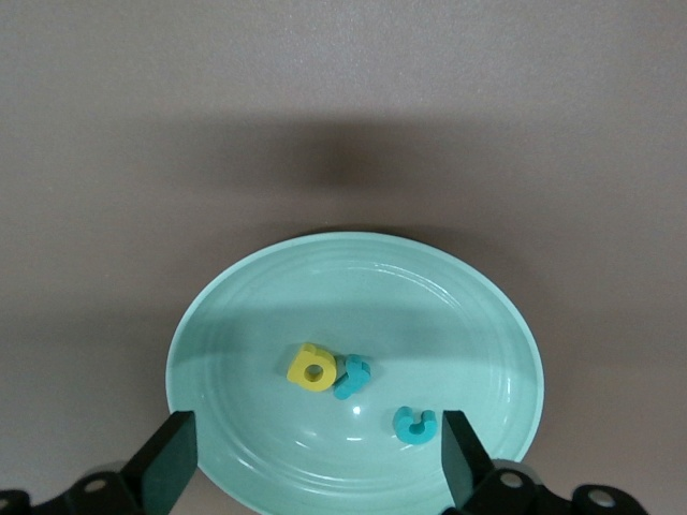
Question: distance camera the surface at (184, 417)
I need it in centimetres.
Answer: Depth: 14.0 centimetres.

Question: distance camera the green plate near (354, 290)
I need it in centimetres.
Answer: Depth: 21.7 centimetres.

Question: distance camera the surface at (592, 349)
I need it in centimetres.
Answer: Depth: 22.9 centimetres.

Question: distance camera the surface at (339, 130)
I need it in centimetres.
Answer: Depth: 19.2 centimetres.

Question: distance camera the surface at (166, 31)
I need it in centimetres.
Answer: Depth: 17.9 centimetres.

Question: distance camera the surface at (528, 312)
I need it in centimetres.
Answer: Depth: 22.2 centimetres.

